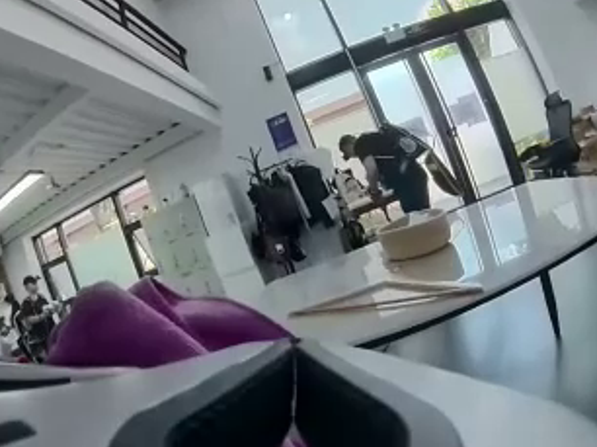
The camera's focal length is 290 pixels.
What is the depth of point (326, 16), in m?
3.98
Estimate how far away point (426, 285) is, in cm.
56.8
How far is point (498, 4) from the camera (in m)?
3.48
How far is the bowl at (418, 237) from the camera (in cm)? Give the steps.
Actual size ≈ 19.6 cm
Edge pixels: (381, 244), (449, 226)
Size in pixels = √((449 − 381)² + (244 − 226)²) = 70 px
Distance = focal length × actual size / size in pixels = 290 × 19.6 / 70 = 81.2 cm
